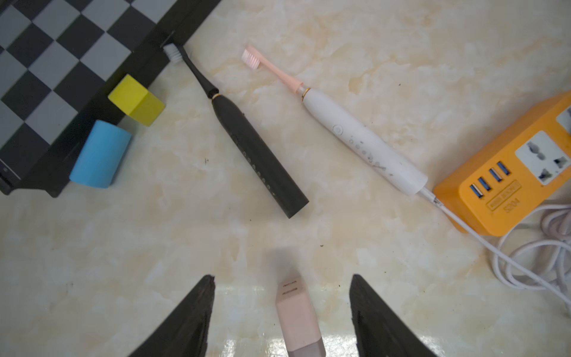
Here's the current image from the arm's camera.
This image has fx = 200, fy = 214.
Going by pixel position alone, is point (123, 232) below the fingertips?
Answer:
No
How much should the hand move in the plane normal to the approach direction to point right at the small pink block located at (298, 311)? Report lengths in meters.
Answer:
0.011 m right, 0.063 m down
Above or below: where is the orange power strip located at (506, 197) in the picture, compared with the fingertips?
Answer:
Above
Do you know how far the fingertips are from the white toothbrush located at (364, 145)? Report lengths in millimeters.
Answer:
~139 mm
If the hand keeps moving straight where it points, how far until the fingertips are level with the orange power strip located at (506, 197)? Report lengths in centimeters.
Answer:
~7.6 cm
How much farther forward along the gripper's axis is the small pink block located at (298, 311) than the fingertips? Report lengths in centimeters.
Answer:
~2.6 cm
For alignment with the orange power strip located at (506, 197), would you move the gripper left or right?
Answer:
Right
